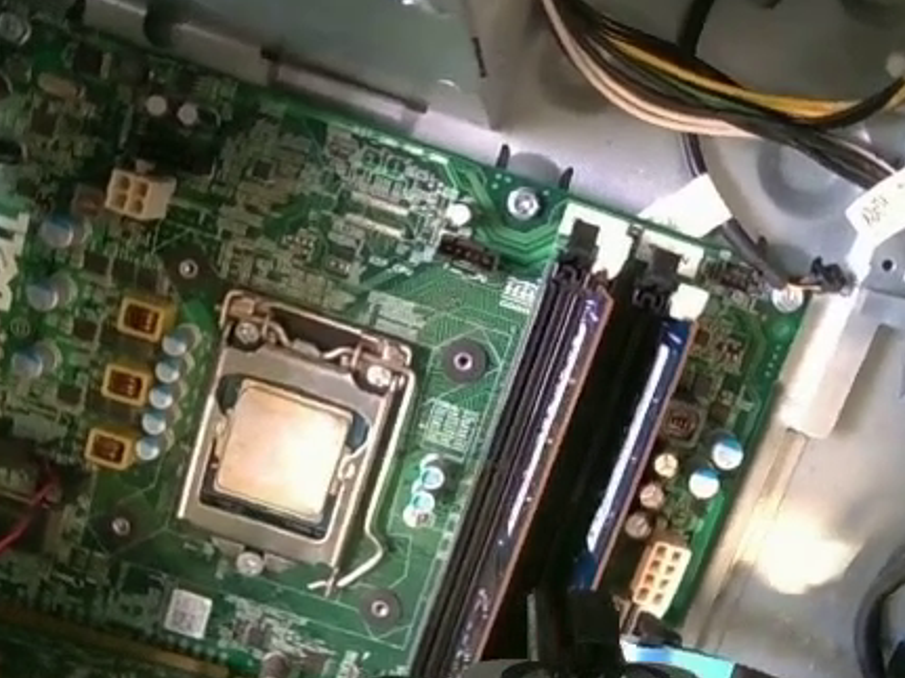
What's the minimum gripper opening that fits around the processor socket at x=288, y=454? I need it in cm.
5.1cm

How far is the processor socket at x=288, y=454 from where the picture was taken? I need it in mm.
219mm

